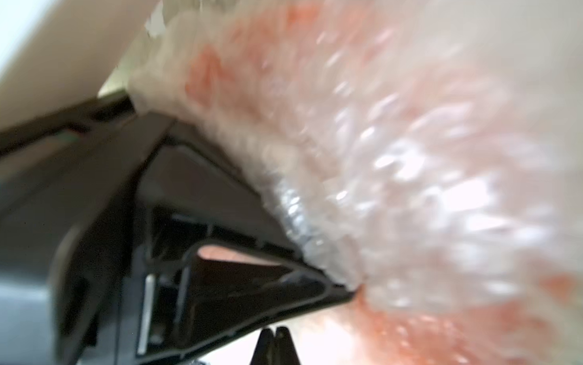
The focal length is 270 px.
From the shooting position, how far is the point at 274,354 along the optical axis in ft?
0.251

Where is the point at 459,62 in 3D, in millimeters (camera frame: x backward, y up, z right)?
(-63, 25, 37)

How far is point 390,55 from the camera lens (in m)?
0.066

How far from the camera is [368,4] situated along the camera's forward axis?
0.067 metres

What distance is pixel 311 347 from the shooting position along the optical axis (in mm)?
119

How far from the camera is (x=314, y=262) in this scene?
90 mm

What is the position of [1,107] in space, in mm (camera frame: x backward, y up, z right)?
(-49, 14, -58)

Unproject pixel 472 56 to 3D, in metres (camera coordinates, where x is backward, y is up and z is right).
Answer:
(-0.063, 0.026, 0.039)

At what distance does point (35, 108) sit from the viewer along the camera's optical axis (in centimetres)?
5.6

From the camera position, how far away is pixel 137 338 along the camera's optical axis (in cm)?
6.9

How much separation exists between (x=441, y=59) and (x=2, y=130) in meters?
0.095

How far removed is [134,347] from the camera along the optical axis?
0.225 ft

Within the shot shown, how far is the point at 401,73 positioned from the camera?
0.066m
